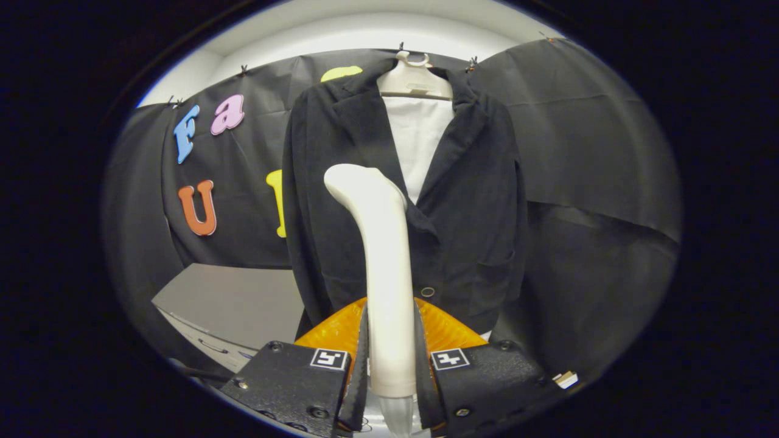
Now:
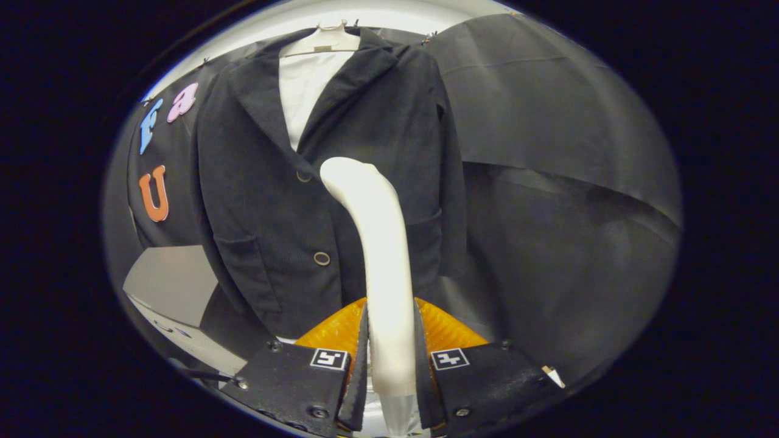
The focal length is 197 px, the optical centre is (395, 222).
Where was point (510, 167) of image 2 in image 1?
[558, 205]
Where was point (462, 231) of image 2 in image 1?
[523, 264]
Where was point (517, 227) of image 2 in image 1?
[560, 256]
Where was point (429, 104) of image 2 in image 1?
[511, 161]
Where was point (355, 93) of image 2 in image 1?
[463, 155]
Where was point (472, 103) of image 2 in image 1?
[524, 143]
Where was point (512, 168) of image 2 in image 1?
[559, 206]
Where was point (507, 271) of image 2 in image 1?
[548, 293]
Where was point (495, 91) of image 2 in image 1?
[543, 132]
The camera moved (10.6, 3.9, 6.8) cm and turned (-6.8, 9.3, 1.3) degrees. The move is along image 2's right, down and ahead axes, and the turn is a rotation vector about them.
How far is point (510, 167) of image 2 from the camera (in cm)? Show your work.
Same point in image 1: (558, 205)
Lens distortion: too large to triangulate
Depth ≈ 42.0 cm
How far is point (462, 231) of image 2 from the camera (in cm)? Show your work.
Same point in image 1: (523, 264)
Lens distortion: too large to triangulate
Depth ≈ 35.9 cm
